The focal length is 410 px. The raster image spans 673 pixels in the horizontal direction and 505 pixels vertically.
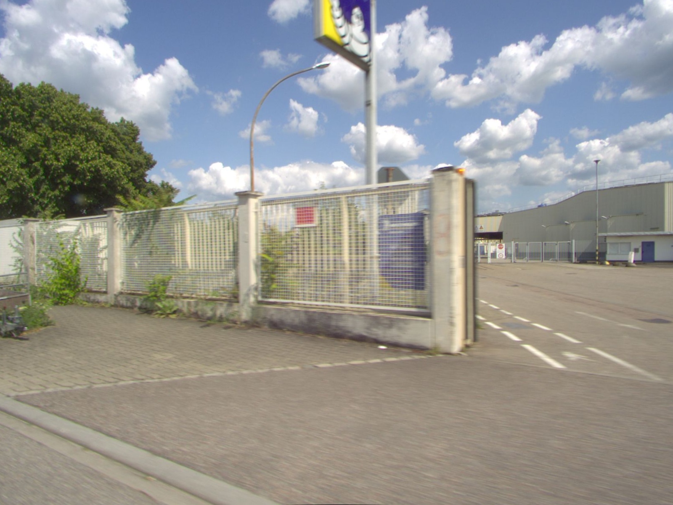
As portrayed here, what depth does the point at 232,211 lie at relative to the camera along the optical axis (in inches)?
324

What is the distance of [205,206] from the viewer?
348 inches

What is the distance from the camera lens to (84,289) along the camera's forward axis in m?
11.4

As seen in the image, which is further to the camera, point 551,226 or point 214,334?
point 551,226

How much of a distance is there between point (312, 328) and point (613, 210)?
2693 inches

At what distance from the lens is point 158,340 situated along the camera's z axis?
6821 mm

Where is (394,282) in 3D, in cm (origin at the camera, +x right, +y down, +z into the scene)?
(96, 48, 681)

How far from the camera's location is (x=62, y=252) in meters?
10.7

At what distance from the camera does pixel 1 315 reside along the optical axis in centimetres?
771

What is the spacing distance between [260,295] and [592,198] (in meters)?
73.6

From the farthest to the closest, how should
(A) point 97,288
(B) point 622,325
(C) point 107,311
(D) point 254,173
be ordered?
(D) point 254,173 > (A) point 97,288 > (C) point 107,311 > (B) point 622,325

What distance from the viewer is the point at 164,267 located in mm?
9454

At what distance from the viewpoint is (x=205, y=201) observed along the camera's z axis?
8503 mm

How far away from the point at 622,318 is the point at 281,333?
807 cm

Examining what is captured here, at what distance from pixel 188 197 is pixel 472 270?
671 cm

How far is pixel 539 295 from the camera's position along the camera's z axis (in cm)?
1492

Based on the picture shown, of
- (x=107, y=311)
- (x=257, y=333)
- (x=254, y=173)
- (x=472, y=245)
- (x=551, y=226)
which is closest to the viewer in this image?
(x=472, y=245)

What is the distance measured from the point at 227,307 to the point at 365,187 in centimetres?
365

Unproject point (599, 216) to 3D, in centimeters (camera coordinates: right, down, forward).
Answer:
(4112, -543, 6494)

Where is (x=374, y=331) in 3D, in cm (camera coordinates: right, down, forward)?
(59, 117, 638)

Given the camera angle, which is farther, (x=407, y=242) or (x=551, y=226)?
(x=551, y=226)

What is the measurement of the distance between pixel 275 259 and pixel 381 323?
2466mm

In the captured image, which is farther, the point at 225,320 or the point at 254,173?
the point at 254,173
